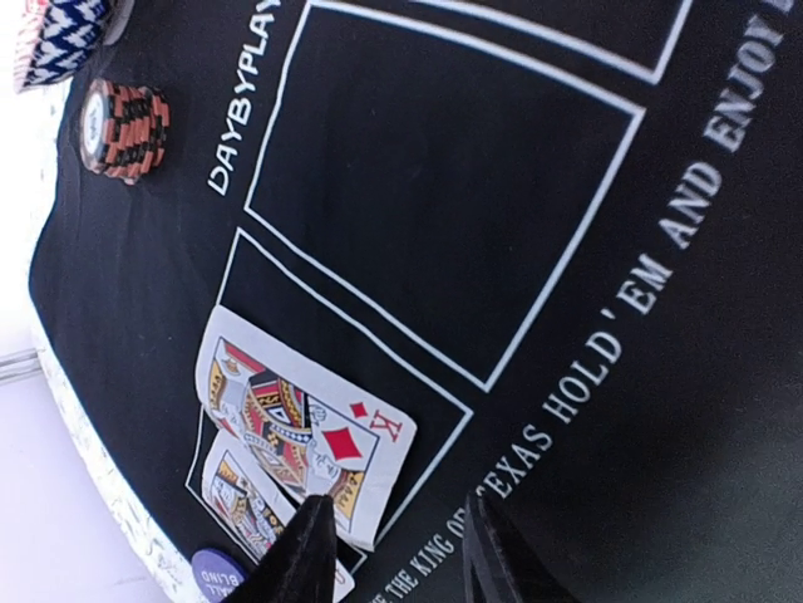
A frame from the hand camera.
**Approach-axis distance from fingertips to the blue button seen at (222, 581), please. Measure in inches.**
1.4 inches ahead.

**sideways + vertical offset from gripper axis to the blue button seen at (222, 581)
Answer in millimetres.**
You'd move 93 millimetres left and 126 millimetres down.

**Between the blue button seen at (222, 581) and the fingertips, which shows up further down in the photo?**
The blue button seen at (222, 581) is further down in the photo.

